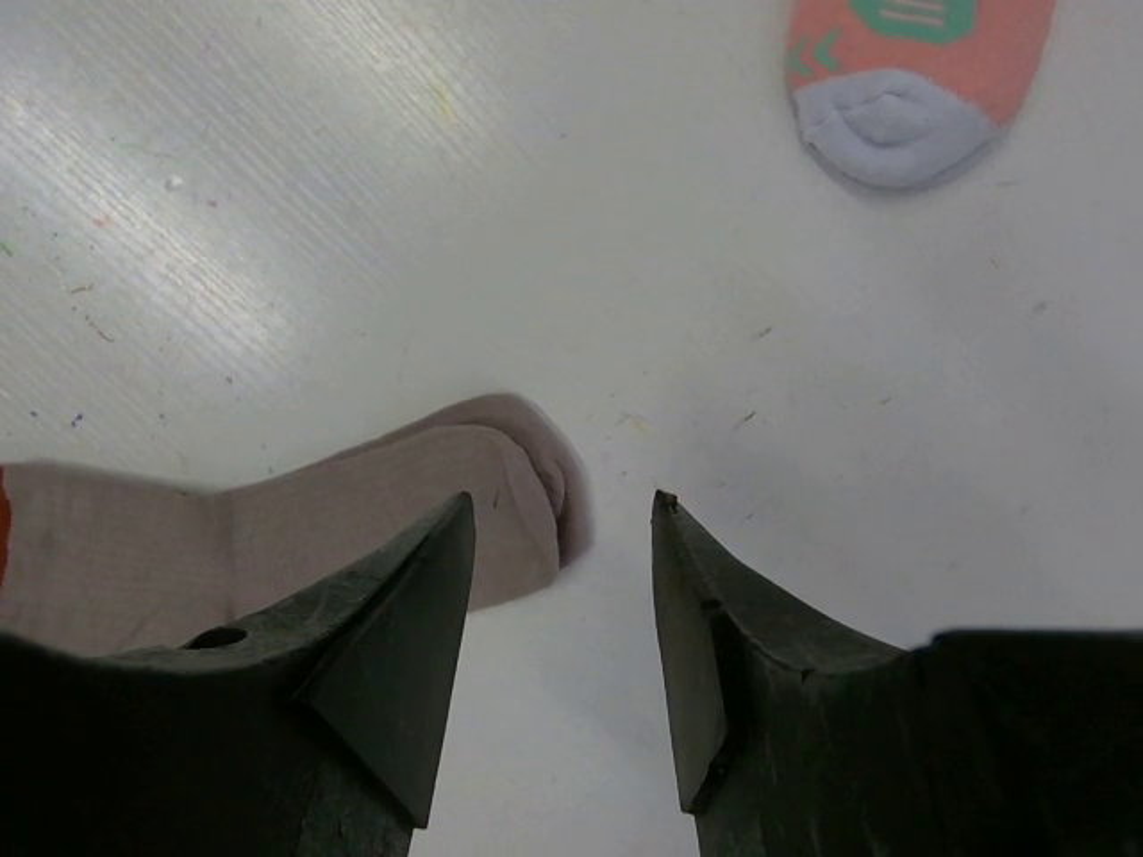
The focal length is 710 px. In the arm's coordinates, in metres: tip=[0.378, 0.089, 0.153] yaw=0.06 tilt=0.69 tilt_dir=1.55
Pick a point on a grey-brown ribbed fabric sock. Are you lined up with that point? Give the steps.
Grey-brown ribbed fabric sock: pixel (113, 563)
Going straight down, the gripper lands at: (552, 404)
Error right in the image ≈ -0.178 m
Error up in the image ≈ -0.062 m
Image right, in the arm's axes = (cos(yaw), sin(yaw)) = (cos(0.06), sin(0.06)) = (0.998, 0.060)
Image up, in the arm's axes = (-sin(yaw), cos(yaw)) = (-0.060, 0.998)
Move = error right * image right + error up * image up = -0.178 * (0.998, 0.060) + (-0.062) * (-0.060, 0.998) = (-0.174, -0.073) m
Goal = tip + move = (0.378, 0.089) + (-0.174, -0.073) = (0.204, 0.016) m
Length of the move = sqrt((-0.174)^2 + (-0.073)^2) = 0.189 m
Lined up (within 0.02 m)? 0.189 >= 0.02, so no
